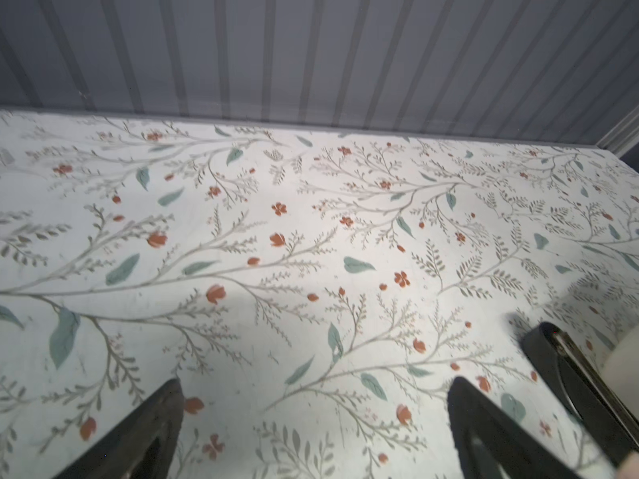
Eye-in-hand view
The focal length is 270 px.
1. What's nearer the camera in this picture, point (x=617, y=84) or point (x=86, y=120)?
Going with point (x=86, y=120).
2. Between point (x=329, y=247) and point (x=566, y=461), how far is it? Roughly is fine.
About 234 millimetres, straight-line.
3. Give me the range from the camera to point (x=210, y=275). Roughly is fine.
Roughly 227 millimetres.
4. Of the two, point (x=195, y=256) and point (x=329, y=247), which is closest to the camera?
That's point (x=195, y=256).
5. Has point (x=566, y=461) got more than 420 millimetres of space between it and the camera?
Nope
